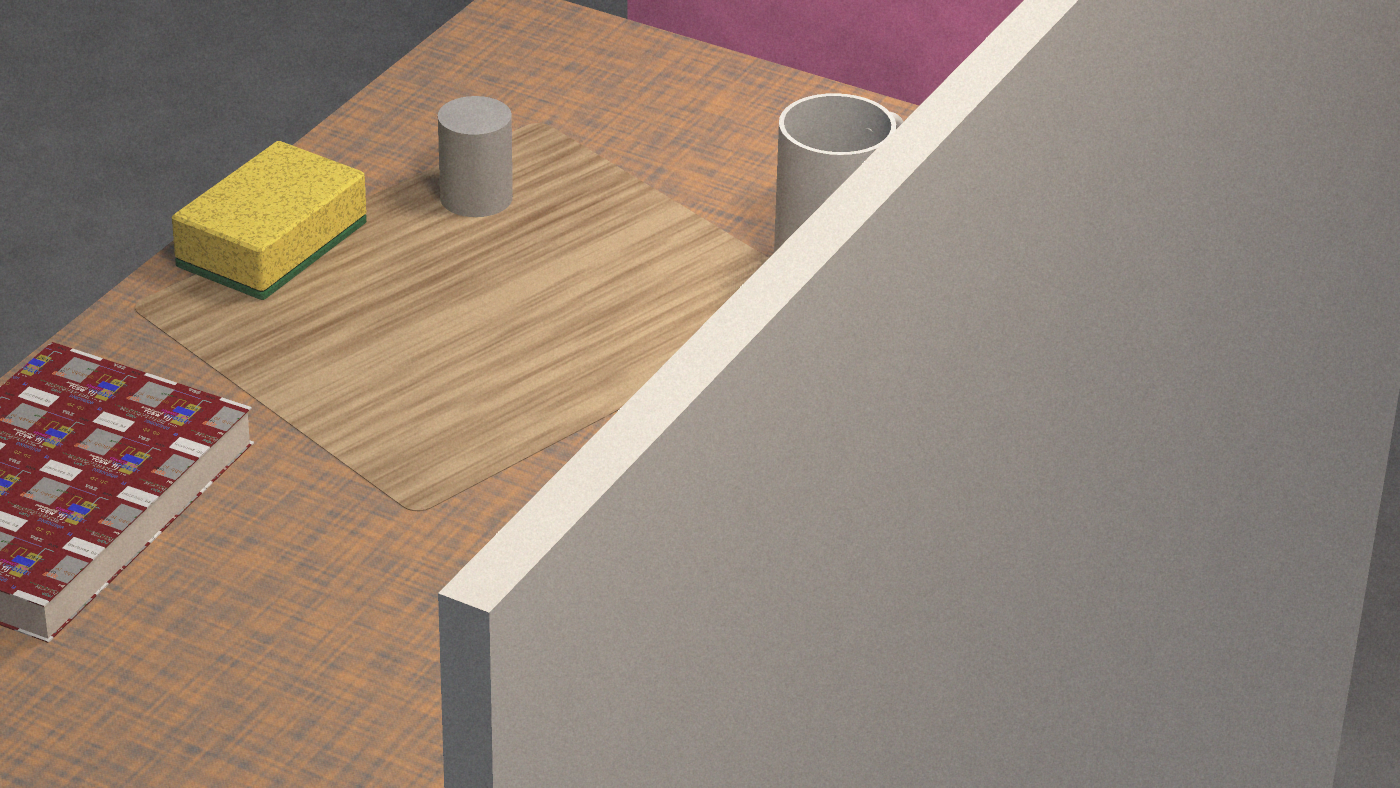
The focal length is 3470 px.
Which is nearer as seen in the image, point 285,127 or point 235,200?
point 235,200

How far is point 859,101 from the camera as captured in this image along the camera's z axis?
214.1cm

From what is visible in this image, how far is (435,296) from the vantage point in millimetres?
2161

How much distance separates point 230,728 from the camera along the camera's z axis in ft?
6.010

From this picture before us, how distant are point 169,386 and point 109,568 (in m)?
0.150

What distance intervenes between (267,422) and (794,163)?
0.354 metres

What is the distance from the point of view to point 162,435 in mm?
1996

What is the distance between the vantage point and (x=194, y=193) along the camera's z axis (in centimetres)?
344.7

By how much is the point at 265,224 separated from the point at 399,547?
291mm

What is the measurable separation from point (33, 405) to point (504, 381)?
0.279 meters

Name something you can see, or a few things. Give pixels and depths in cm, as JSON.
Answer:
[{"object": "cylinder", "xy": [475, 156], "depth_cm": 220.8}]

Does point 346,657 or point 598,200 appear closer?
point 346,657

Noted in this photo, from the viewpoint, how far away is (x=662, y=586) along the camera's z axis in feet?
4.165

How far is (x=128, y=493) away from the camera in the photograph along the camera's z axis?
195.1cm

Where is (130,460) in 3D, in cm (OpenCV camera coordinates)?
(-32.4, 3.8, 197.6)

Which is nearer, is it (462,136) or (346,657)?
(346,657)

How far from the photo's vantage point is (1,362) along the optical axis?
126.28 inches

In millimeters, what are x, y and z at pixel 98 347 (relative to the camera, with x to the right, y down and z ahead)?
(-365, -28, 2111)
